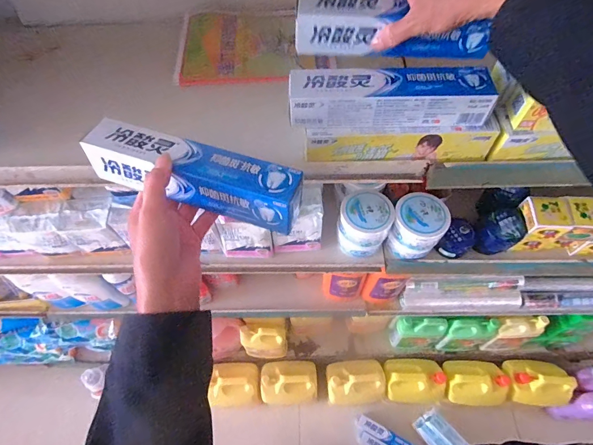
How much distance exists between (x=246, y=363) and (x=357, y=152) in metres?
0.99

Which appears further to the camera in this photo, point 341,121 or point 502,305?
point 502,305

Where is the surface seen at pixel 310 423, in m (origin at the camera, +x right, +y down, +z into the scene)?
(0.054, 0.756, 1.320)

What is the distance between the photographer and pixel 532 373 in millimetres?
1123

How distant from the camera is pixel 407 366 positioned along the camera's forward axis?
1.19 metres

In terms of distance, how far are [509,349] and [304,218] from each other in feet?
3.26

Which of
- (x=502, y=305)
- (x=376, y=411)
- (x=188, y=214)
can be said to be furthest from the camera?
(x=376, y=411)

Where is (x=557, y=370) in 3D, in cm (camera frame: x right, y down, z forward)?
(85.4, 48.6, 115.0)

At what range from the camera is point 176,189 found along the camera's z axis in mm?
362

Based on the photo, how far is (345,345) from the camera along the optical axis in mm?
1303

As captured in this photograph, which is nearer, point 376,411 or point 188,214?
point 188,214

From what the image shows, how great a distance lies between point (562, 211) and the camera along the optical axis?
61.2 centimetres

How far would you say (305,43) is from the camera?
0.42 meters

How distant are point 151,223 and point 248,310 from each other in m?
0.70

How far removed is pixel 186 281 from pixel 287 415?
4.011ft

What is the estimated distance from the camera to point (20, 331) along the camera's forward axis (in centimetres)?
119.5

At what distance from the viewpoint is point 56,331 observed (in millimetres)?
1148

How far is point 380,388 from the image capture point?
114.0 centimetres

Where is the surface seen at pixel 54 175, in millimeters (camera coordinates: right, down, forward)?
(-319, -62, 462)

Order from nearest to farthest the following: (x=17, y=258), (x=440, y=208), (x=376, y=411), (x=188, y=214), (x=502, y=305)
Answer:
(x=188, y=214) → (x=440, y=208) → (x=17, y=258) → (x=502, y=305) → (x=376, y=411)

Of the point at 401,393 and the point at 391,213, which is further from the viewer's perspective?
the point at 401,393

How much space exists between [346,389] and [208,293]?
1.837 feet

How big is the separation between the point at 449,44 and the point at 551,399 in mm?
1228
